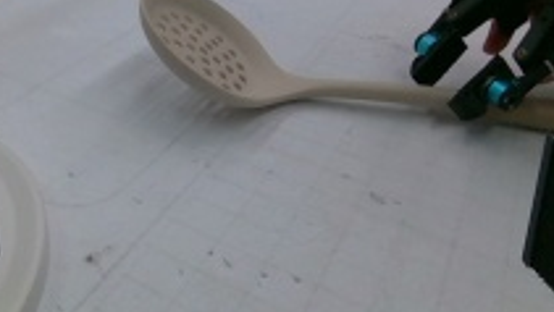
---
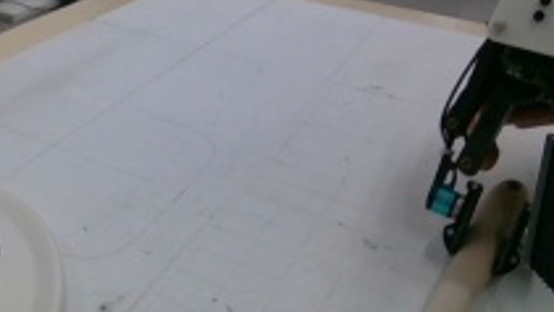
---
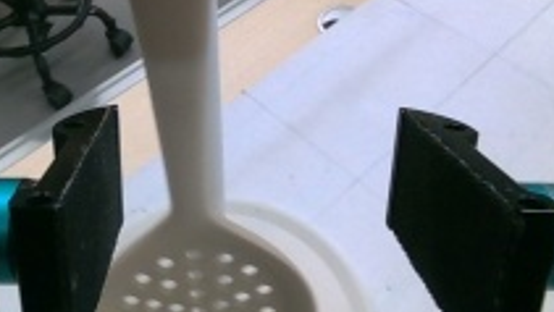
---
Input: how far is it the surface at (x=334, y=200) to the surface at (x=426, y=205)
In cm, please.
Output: 35.9 centimetres
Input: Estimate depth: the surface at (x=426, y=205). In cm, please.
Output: 9.8 centimetres
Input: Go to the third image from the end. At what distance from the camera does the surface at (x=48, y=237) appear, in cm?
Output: 24.1 centimetres
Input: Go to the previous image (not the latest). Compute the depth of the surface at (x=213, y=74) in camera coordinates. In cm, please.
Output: 48.8 centimetres
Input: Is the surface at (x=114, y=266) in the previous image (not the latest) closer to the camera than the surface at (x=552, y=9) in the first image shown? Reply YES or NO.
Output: YES
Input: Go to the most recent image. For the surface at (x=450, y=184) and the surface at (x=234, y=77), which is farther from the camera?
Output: the surface at (x=234, y=77)
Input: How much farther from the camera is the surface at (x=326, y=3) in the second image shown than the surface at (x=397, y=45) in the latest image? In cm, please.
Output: 13.6 centimetres
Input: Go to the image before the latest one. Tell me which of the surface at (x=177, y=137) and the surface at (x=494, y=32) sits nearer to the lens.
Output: the surface at (x=494, y=32)
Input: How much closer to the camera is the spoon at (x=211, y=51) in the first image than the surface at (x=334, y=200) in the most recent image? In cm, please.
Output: 11.1 centimetres
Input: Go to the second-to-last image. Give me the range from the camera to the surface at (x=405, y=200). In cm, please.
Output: 36.7 centimetres
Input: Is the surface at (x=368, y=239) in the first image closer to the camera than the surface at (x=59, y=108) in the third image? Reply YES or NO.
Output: YES
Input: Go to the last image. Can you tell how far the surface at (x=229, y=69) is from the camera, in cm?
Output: 53.0 centimetres
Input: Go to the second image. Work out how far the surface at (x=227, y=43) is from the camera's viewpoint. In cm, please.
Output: 55.2 centimetres
